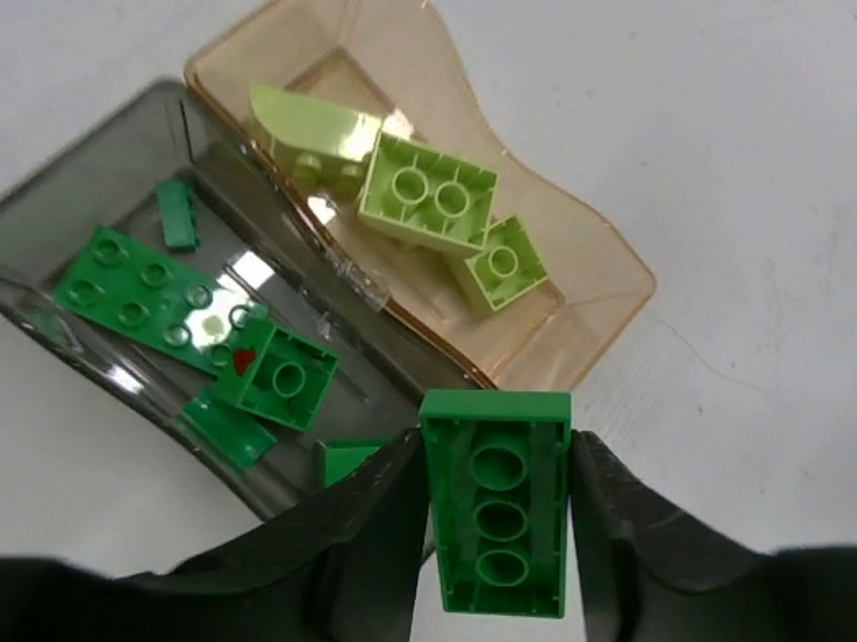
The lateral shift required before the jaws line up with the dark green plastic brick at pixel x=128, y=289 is 13.2 centimeters to the left.
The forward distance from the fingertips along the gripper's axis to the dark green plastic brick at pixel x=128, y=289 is 8.3 centimeters.
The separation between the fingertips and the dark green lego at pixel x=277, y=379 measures 11.9 centimeters.
